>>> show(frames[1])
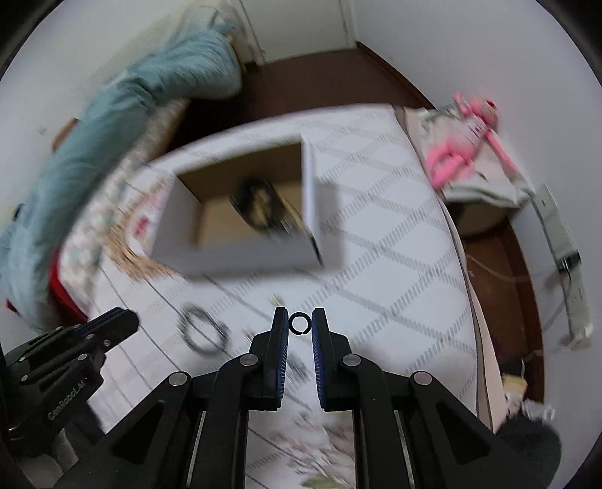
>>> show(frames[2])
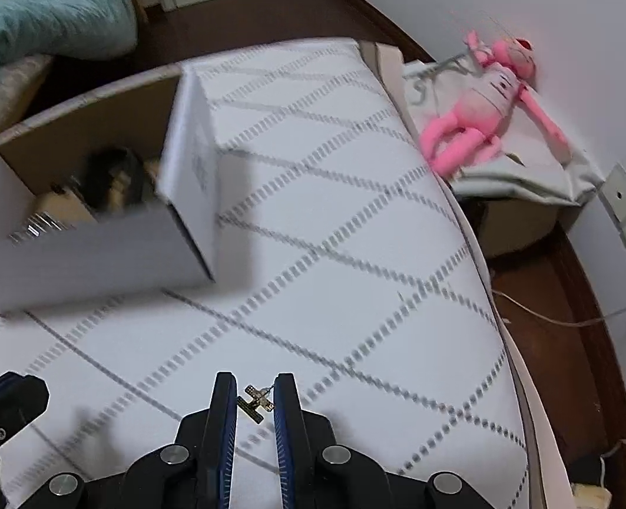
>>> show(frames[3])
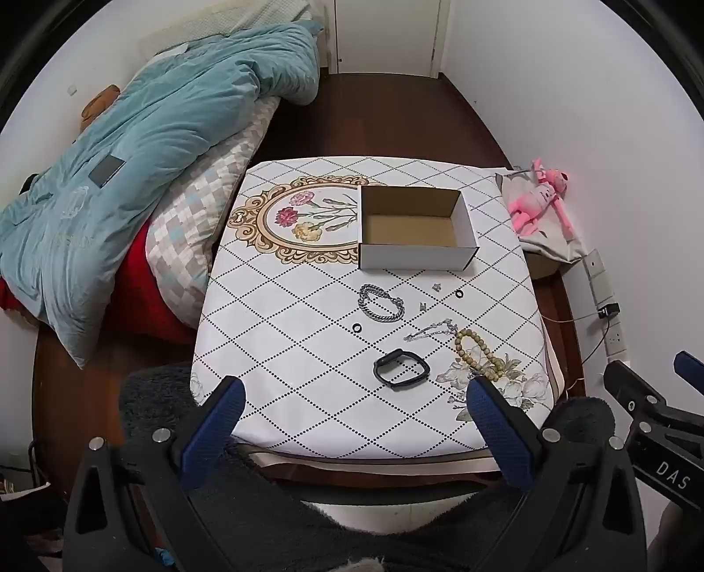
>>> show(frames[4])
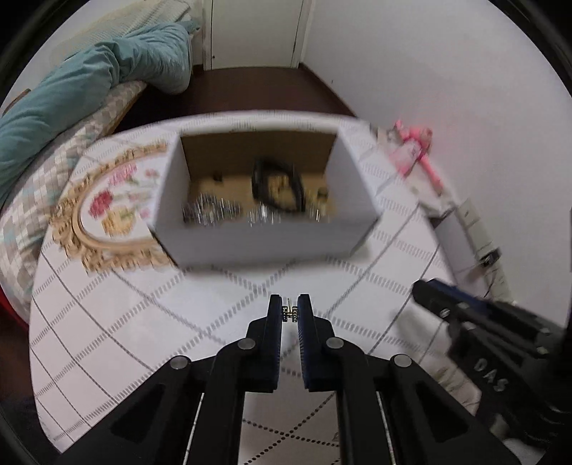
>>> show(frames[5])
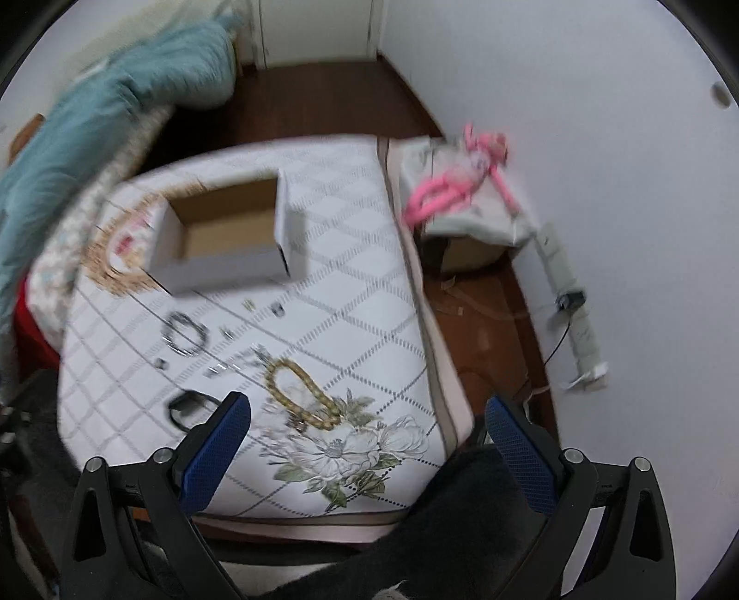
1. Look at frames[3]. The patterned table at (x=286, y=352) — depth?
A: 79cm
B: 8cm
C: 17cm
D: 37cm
D
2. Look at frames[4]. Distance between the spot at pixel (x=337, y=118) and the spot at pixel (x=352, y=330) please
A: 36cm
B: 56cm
A
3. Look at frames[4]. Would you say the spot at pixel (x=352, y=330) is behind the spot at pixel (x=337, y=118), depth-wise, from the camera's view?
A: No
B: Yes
A
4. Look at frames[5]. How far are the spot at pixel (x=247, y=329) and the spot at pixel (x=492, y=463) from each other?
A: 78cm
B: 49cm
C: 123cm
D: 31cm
D
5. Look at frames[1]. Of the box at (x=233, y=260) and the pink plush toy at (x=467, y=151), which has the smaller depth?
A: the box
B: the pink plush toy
A
